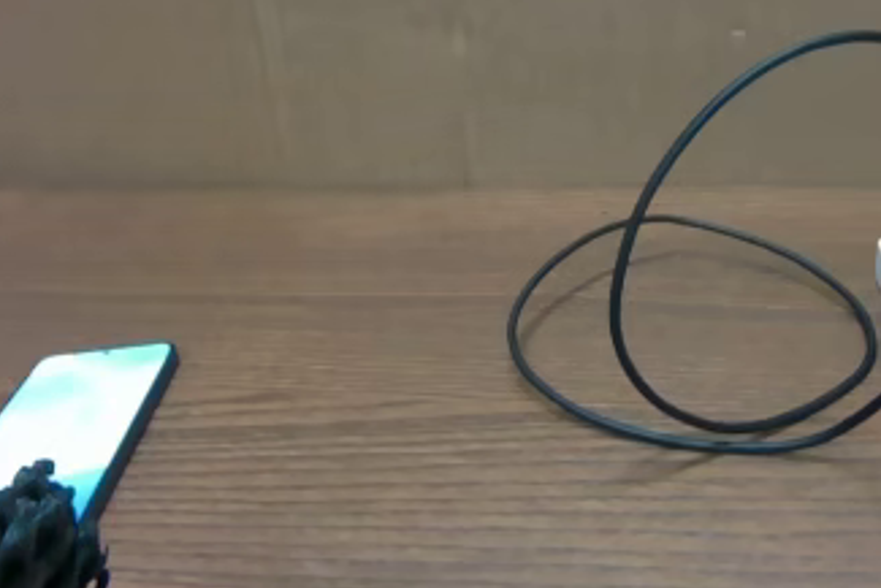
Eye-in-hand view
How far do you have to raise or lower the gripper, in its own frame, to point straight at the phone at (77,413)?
You'd move 19.4 centimetres down.
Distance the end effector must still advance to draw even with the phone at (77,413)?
27.2 centimetres ahead.
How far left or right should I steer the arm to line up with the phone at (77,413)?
Approximately 22.7 centimetres left.
